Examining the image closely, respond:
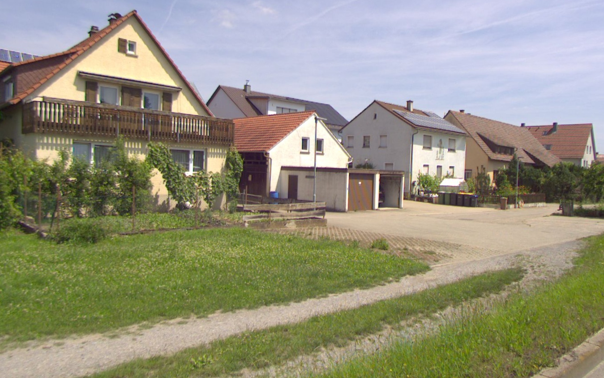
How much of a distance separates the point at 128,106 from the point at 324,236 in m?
11.1

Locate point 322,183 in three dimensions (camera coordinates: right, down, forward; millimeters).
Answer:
(1263, -358, 27673)

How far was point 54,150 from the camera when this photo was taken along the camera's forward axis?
17554 mm

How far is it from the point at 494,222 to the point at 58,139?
20271mm

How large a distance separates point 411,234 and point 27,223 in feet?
40.8

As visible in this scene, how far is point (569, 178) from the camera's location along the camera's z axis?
46.9 m

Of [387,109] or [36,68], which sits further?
[387,109]

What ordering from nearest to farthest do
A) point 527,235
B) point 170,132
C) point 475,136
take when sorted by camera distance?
point 527,235 < point 170,132 < point 475,136

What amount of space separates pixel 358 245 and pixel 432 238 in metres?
3.70

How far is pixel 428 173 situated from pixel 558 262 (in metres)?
33.6

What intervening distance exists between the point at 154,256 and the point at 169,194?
11407 millimetres

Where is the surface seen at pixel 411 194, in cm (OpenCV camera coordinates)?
(1022, 49, 4147)

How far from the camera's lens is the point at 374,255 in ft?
33.6

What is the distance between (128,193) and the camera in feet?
58.4

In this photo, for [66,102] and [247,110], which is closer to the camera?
[66,102]

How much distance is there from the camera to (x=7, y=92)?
21240 millimetres

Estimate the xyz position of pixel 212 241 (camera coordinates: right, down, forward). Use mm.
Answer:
(-2298, 1295, 11459)

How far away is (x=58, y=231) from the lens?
437 inches

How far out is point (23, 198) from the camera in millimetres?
15178

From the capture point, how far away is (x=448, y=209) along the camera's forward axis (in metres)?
32.4

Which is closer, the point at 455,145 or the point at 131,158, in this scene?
the point at 131,158

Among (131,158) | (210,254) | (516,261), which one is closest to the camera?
(210,254)

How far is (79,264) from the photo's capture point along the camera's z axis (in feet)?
27.5
